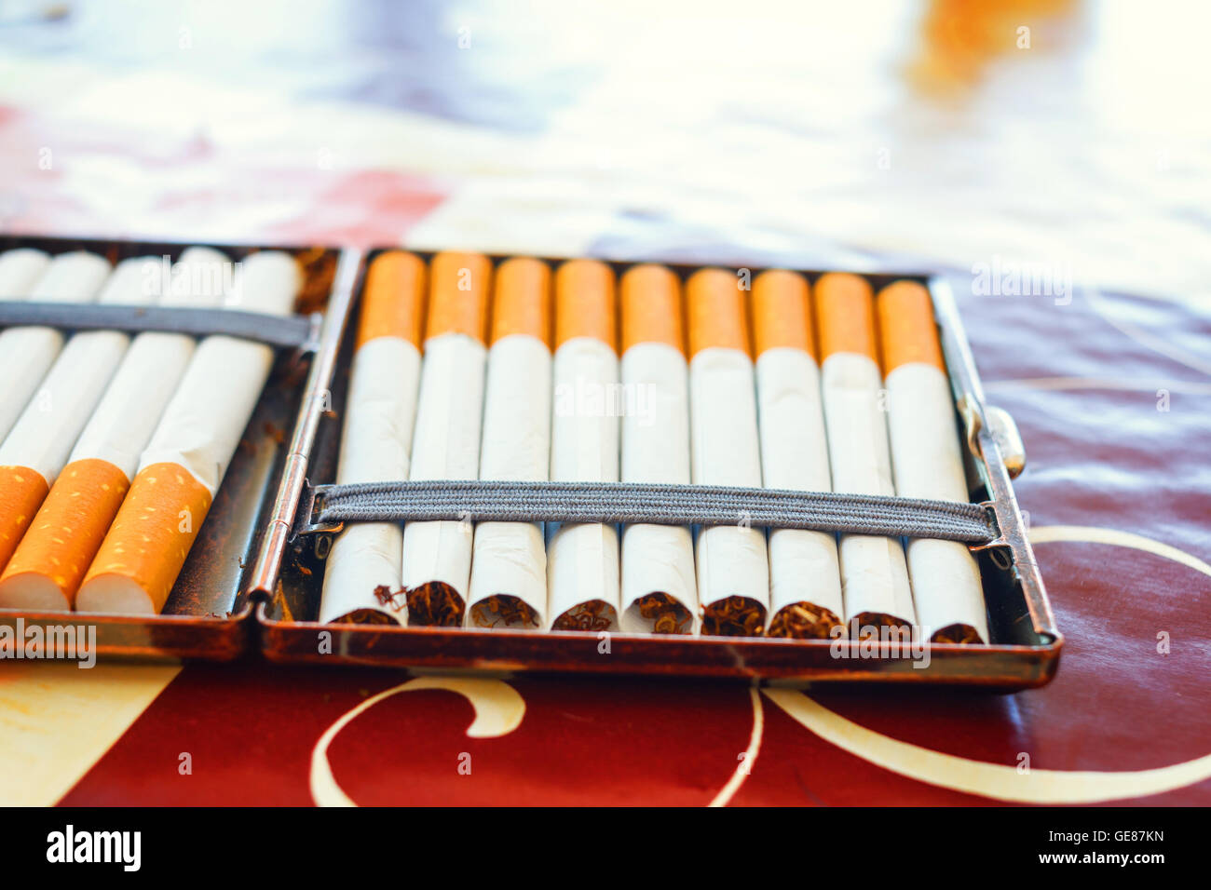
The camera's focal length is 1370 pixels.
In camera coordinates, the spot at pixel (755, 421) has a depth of 175 mm.
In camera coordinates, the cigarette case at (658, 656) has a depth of 143 mm.
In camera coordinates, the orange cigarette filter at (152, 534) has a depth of 153 mm.
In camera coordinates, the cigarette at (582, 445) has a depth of 167 mm.
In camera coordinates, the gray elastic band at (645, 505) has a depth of 157 mm.
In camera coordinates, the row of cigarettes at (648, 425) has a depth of 171 mm.
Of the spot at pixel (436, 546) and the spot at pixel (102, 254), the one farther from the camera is the spot at pixel (102, 254).
